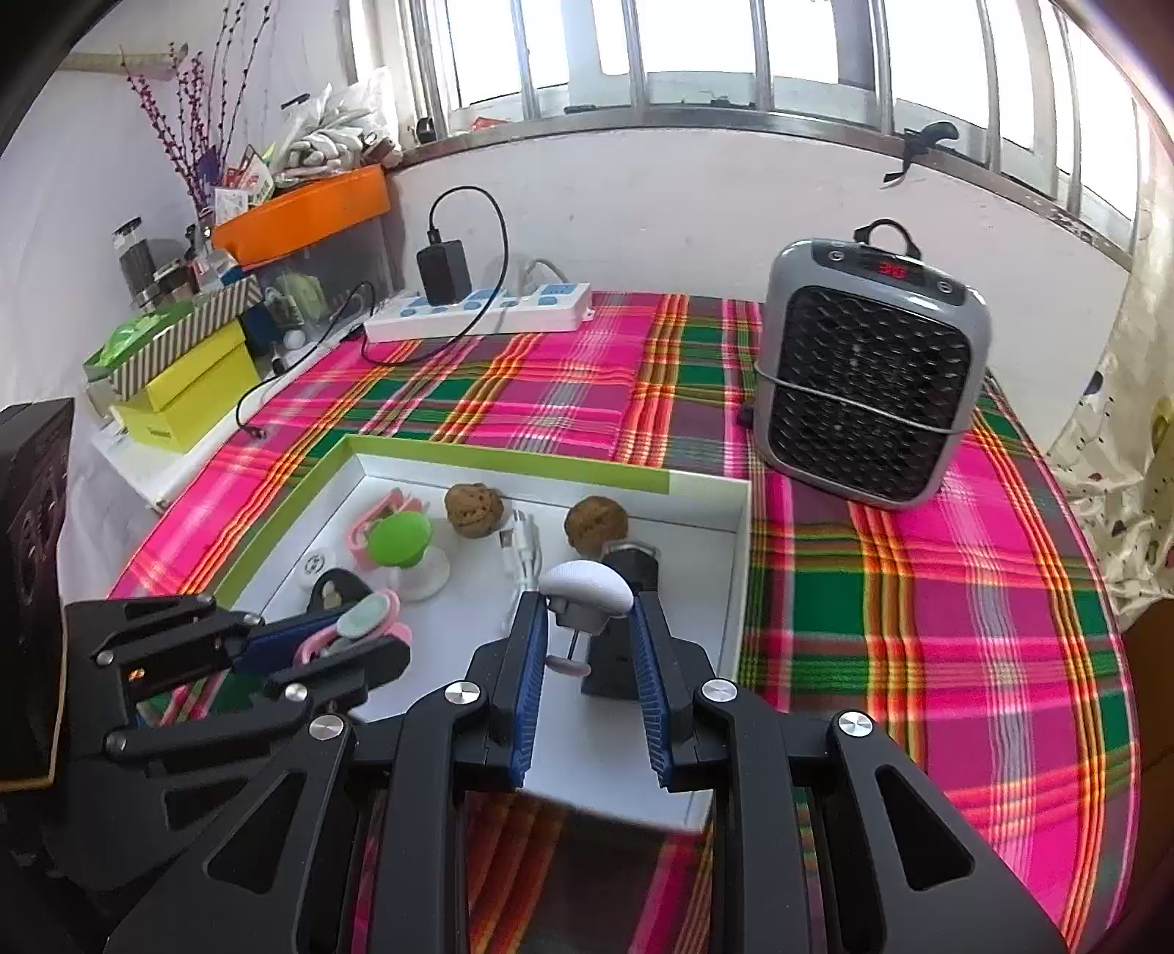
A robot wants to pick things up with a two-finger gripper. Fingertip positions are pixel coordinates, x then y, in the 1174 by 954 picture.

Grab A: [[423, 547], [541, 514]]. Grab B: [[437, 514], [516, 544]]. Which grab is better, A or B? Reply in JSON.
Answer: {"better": "B", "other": "blocked"}

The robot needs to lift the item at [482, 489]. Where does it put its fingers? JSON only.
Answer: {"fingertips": [[443, 514], [516, 532]]}

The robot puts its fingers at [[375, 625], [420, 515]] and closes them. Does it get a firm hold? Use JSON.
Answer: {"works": true}

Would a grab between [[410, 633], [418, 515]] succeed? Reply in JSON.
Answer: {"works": true}

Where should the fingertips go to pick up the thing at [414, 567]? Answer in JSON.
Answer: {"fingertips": [[412, 609], [437, 531]]}

